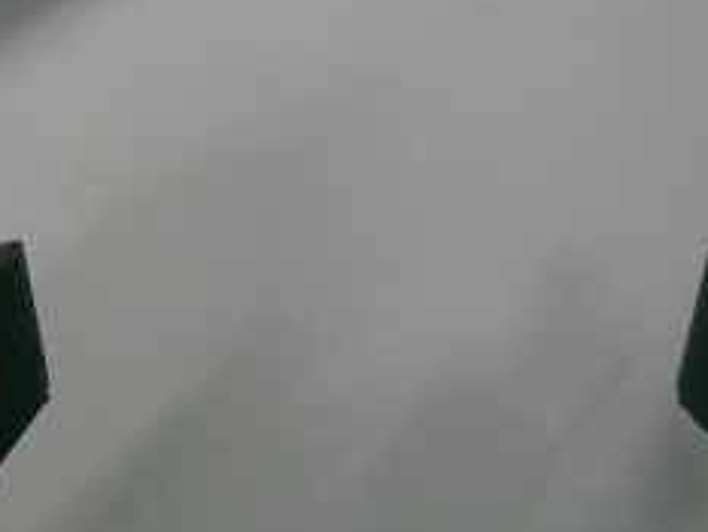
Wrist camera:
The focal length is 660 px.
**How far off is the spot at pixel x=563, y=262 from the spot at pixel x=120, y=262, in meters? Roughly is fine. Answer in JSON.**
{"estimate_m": 0.09}

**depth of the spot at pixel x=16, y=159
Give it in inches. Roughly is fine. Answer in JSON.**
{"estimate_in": 6}

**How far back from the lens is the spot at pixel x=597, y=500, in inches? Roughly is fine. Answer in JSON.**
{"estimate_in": 5}

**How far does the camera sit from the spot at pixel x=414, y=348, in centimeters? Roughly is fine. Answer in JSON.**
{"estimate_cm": 13}

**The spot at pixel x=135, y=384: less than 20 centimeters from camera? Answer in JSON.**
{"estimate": true}

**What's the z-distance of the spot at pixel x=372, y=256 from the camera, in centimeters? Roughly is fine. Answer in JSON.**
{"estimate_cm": 14}

